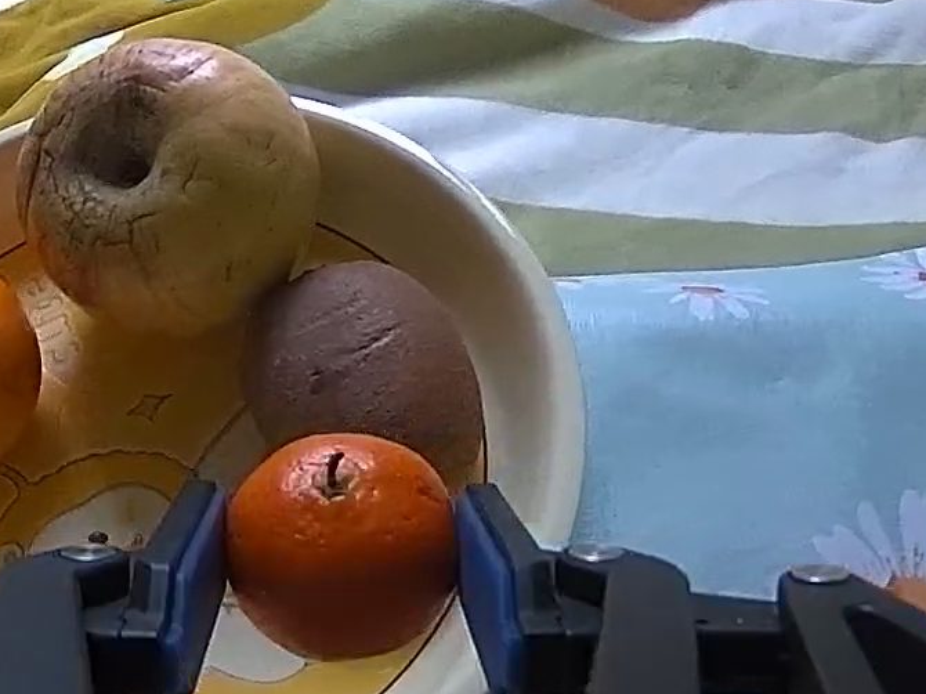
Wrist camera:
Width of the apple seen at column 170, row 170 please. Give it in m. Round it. ~0.07 meters
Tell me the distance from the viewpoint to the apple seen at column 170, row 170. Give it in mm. ~220 millimeters
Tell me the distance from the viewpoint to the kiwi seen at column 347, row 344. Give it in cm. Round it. ~22 centimeters
